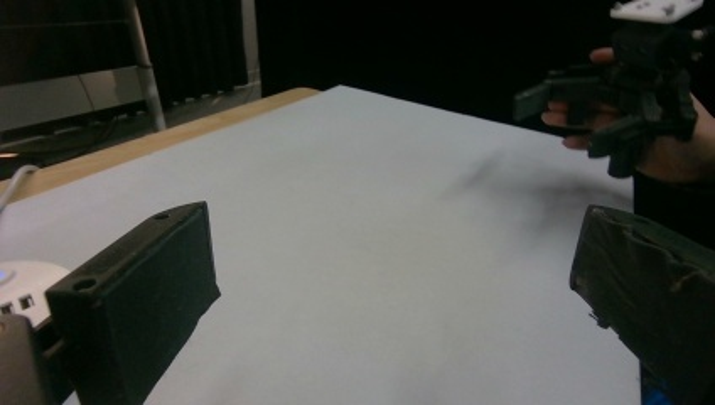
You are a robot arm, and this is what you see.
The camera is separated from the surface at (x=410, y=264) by 30.3 centimeters.
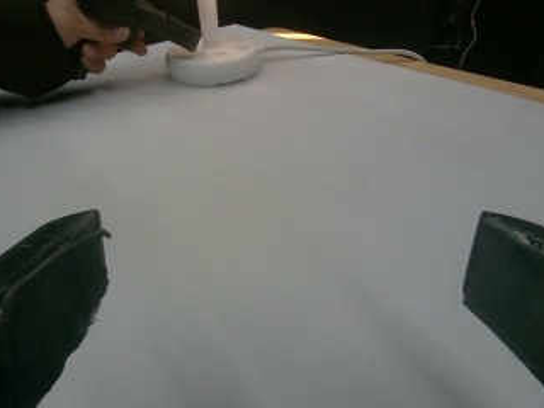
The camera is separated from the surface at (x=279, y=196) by 26.5 centimeters.
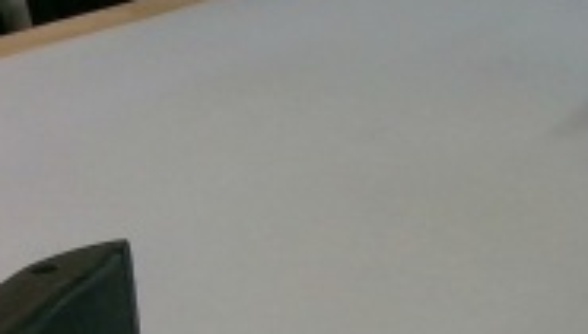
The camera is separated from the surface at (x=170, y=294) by 26.1 centimeters.
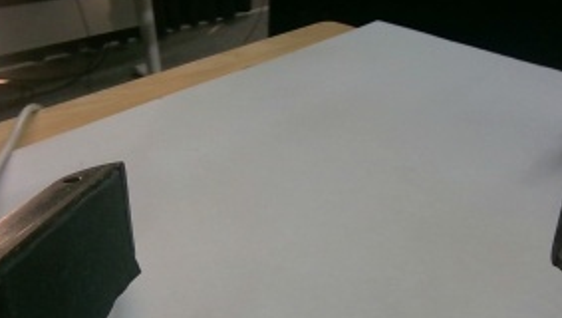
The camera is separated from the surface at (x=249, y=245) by 27.7 centimeters.
